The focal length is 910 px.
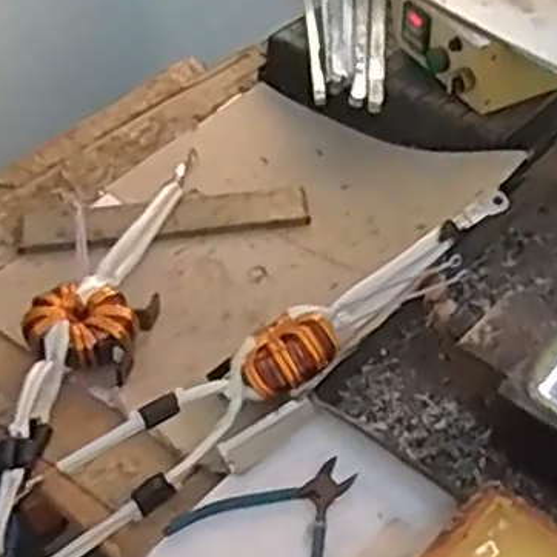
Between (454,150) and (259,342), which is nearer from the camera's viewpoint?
(259,342)

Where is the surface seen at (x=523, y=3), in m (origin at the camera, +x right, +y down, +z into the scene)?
(0.275, -0.308, 1.009)

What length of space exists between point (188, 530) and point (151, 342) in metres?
0.233

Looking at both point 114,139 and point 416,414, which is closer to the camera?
point 416,414

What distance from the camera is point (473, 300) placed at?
2.833 feet

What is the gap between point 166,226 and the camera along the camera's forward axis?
97.1 centimetres

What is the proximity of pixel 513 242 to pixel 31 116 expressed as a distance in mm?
1175

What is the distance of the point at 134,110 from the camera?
112.3 cm

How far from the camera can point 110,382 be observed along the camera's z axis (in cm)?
83.7

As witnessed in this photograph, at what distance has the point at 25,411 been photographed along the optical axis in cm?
77.0

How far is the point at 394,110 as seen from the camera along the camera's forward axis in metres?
1.042

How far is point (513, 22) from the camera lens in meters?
0.989

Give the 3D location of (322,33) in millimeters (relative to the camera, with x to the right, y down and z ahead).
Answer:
(54, -300, 1119)

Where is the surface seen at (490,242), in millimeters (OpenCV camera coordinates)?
(217, -37, 920)

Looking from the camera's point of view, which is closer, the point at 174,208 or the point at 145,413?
the point at 145,413

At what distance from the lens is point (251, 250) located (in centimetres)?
96.0

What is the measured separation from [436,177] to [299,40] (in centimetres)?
28.7

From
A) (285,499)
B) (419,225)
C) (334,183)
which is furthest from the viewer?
(334,183)

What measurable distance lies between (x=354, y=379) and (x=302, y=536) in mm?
160

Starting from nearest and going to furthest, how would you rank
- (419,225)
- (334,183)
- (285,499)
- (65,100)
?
1. (285,499)
2. (419,225)
3. (334,183)
4. (65,100)

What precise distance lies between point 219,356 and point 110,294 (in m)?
0.120

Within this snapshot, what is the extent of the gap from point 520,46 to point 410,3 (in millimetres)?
174

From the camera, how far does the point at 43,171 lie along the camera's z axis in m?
1.050
